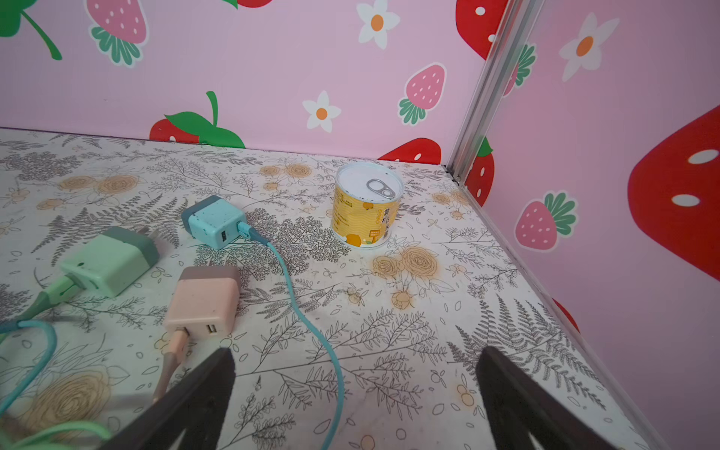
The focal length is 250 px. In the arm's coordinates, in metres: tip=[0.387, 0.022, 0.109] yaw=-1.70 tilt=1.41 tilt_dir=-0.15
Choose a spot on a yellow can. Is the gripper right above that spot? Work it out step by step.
Yellow can: pixel (368, 186)
Spot straight below the gripper: (329, 449)
Error right in the image ≈ 0.021 m
Error up in the image ≈ 0.184 m
Image right, in the arm's axes = (cos(yaw), sin(yaw)) = (cos(-1.70), sin(-1.70)) = (-0.129, -0.992)
Image up, in the arm's axes = (-sin(yaw), cos(yaw)) = (0.992, -0.129)
Move = error right × image right + error up × image up = 0.021 × (-0.129, -0.992) + 0.184 × (0.992, -0.129) = (0.180, -0.045) m
Goal = tip + move = (0.387, 0.022) + (0.180, -0.045) = (0.567, -0.023) m
Distance to move = √(0.180² + (-0.045)²) = 0.186 m
Lined up (within 0.02 m)? 0.186 ≥ 0.02, so no
